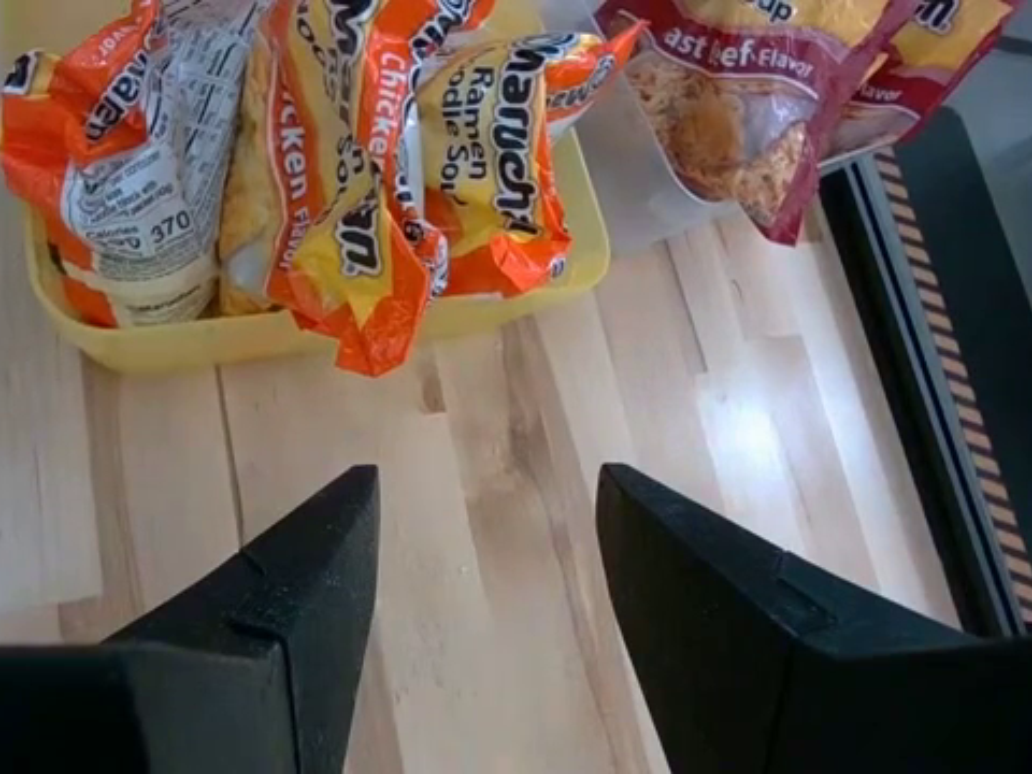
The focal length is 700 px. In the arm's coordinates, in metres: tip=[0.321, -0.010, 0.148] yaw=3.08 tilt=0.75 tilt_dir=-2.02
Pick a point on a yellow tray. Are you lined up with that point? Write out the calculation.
Yellow tray: at (261, 338)
Going straight down, the gripper lands at: (326, 570)
Gap right in the picture ≈ -0.032 m
Gap up in the picture ≈ 0.067 m
Picture right, in the arm's axes = (cos(yaw), sin(yaw)) = (cos(3.08), sin(3.08)) = (-0.998, 0.062)
Picture up, in the arm's axes = (-sin(yaw), cos(yaw)) = (-0.062, -0.998)
Move = gap right × picture right + gap up × picture up = -0.032 × (-0.998, 0.062) + 0.067 × (-0.062, -0.998) = (0.028, -0.069) m
Goal = tip + move = (0.321, -0.010) + (0.028, -0.069) = (0.349, -0.079) m
Distance to move = √(0.028² + (-0.069)²) = 0.074 m
Lined up (within 0.02 m)? 0.074 ≥ 0.02, so no
